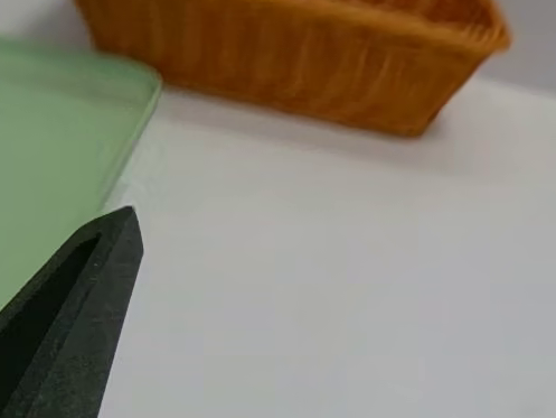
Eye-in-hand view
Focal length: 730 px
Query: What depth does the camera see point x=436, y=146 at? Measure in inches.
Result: The depth is 19.5 inches.
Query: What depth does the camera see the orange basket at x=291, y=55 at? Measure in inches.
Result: The depth is 18.0 inches.
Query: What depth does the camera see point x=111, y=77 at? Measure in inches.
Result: The depth is 18.9 inches.
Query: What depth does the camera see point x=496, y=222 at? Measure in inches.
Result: The depth is 16.4 inches.
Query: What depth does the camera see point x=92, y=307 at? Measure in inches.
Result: The depth is 3.9 inches.
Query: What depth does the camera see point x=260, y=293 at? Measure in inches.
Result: The depth is 12.7 inches.
